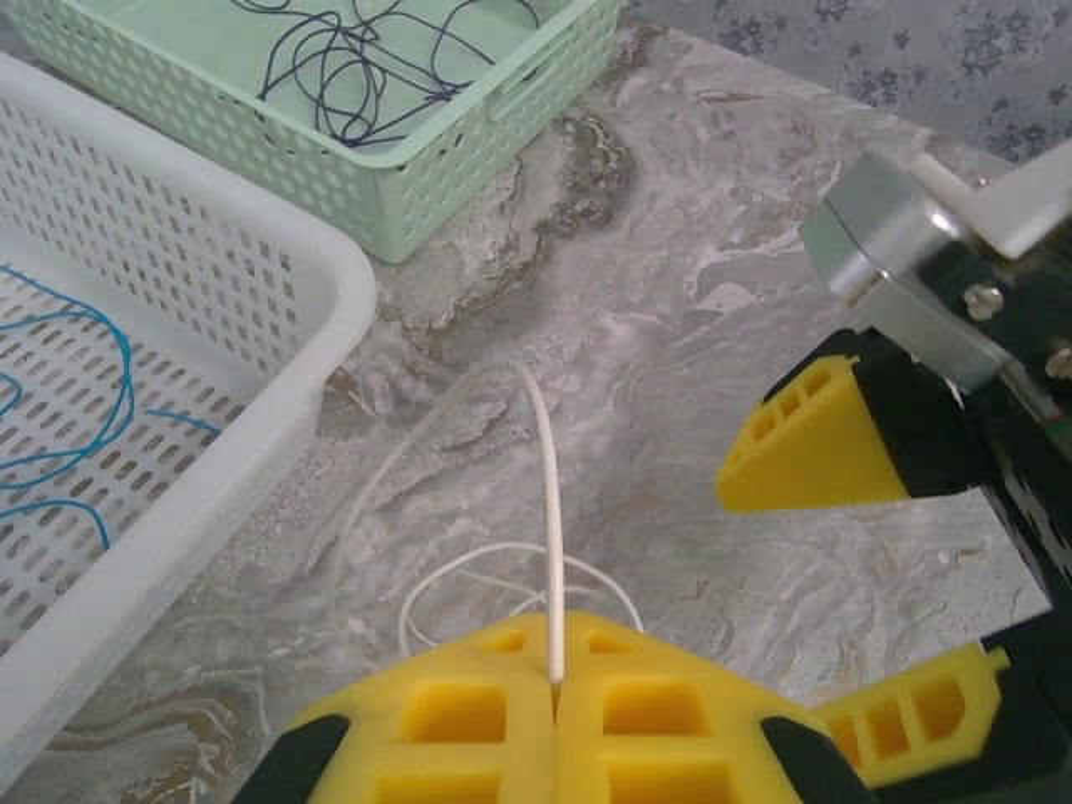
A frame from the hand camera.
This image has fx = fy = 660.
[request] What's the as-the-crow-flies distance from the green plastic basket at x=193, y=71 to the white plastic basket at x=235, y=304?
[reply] 0.124 m.
